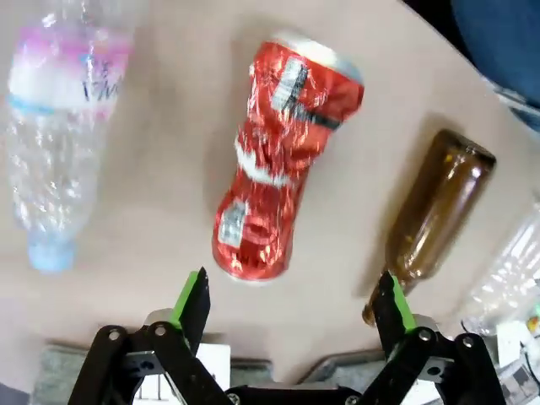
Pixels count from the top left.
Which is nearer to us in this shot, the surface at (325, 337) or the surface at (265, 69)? the surface at (265, 69)
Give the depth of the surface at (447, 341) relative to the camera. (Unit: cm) 9.3 cm
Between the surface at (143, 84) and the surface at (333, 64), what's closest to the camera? the surface at (333, 64)
